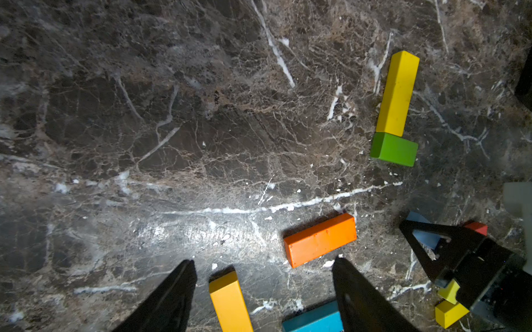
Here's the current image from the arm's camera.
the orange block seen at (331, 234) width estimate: 3 centimeters.
